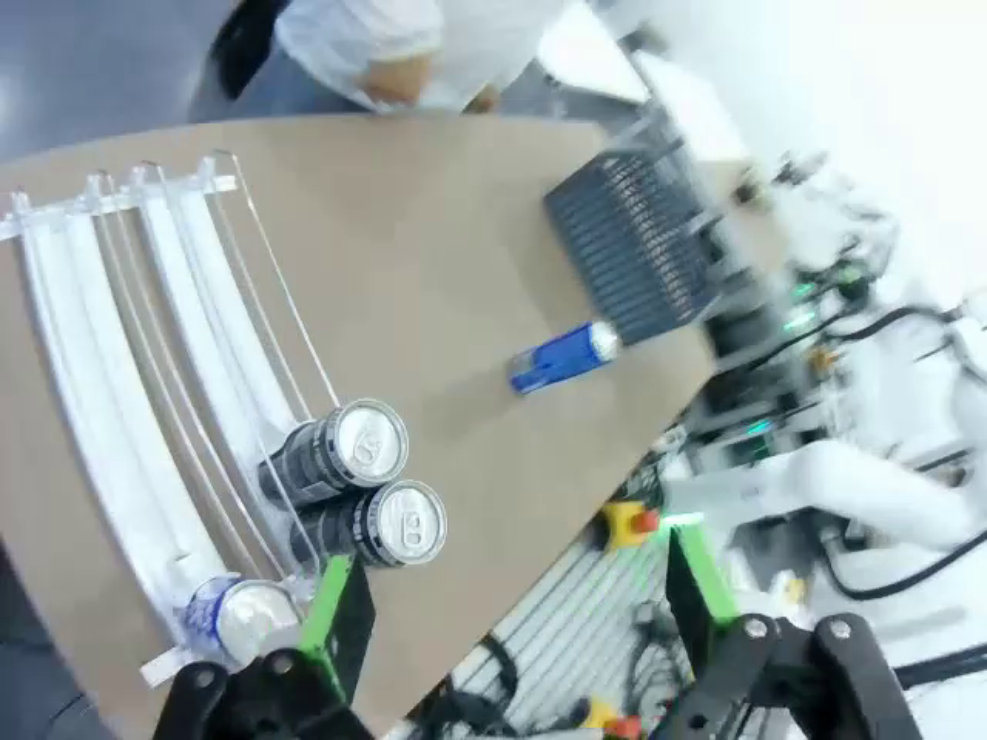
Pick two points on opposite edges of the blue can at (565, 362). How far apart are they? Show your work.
Real size ≈ 5.0 cm
Edge pixels: (554, 338), (572, 377)
Apparent size = sqrt((572 - 554)^2 + (377 - 338)^2) = 43 px
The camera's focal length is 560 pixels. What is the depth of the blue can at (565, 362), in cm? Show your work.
Distance from the camera = focal length * real size / apparent size = 560 * 5.0 / 43 = 65.1 cm
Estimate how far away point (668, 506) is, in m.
1.079
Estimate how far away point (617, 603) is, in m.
0.921
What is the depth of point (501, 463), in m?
0.630
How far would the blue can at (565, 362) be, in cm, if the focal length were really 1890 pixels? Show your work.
Distance from the camera = focal length * real size / apparent size = 1890 * 5.0 / 43 = 219.8 cm
